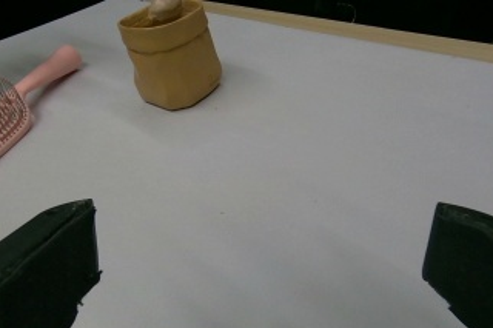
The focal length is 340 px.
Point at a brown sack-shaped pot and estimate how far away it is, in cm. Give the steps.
Location: (177, 68)
Endpoints: (163, 25), (187, 106)
Apparent size = √((187 − 163)² + (106 − 25)²) = 84 px
Actual size ≈ 7.3 cm
Distance from the camera = focal length × actual size ÷ apparent size = 340 × 7.3 ÷ 84 = 29.5 cm
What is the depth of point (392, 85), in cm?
30.3
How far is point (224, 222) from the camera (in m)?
0.213
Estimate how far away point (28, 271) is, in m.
0.062
